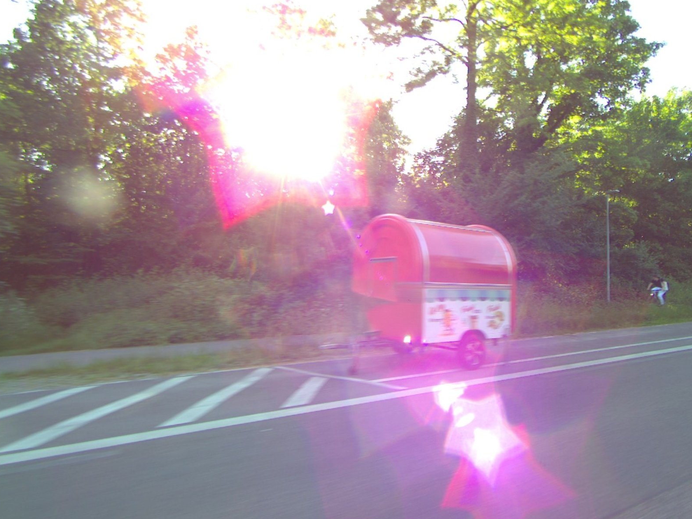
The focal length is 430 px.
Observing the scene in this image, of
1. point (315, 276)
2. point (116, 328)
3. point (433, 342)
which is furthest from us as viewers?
point (315, 276)

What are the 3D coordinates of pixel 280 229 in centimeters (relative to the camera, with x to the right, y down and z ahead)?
(-198, -87, 1325)

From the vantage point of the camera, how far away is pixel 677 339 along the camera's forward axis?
9327mm

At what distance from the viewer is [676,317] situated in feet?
45.9

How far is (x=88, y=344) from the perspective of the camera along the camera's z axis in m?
9.73

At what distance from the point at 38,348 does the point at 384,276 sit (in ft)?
24.5

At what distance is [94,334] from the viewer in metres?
10.1

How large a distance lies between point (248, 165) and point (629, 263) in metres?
23.3

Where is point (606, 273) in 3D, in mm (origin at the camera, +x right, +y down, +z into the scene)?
(12302, 627, 19544)

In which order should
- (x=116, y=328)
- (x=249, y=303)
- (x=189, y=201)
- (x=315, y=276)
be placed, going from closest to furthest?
(x=116, y=328)
(x=249, y=303)
(x=315, y=276)
(x=189, y=201)

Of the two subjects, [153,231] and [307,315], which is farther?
[153,231]

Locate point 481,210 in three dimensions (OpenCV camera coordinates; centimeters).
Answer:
(468, -161, 1455)

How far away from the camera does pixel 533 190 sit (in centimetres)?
1796

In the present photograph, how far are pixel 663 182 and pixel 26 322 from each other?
3507 cm

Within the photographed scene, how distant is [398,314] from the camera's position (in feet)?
21.7

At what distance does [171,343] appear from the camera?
1008 cm

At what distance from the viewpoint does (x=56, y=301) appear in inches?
692

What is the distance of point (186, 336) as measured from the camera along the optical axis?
34.7ft

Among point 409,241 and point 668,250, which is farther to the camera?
point 668,250

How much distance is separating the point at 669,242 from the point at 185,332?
30.9m

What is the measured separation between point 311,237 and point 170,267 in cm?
1117

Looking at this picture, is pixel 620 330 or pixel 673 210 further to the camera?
pixel 673 210

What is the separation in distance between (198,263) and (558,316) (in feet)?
58.5
